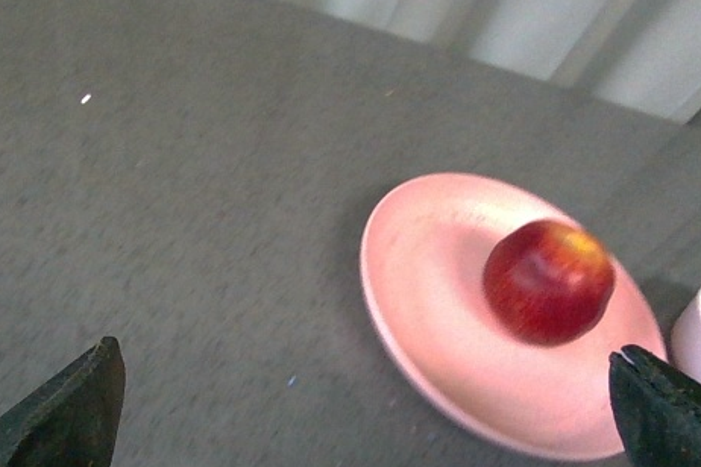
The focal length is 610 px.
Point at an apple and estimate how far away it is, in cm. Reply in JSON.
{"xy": [546, 276], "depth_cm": 37.2}
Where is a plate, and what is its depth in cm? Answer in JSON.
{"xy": [537, 401], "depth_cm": 37.9}
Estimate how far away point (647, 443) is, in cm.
9.0
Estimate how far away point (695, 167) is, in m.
0.653
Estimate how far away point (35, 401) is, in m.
0.082
